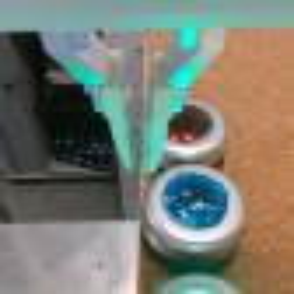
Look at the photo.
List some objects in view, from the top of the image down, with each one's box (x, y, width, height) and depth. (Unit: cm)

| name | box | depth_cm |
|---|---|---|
| silver tin with red top | [161, 98, 67, 70] | 28.1 |
| silver tin with blue top | [144, 164, 101, 102] | 22.9 |

